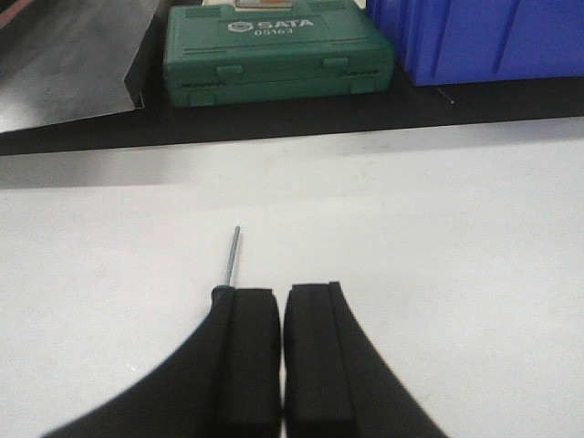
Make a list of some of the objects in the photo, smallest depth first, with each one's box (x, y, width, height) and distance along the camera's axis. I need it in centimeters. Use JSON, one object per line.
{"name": "green plastic tool case", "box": [164, 0, 230, 107], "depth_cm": 64.6}
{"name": "blue plastic bin", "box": [367, 0, 217, 85], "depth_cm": 66.6}

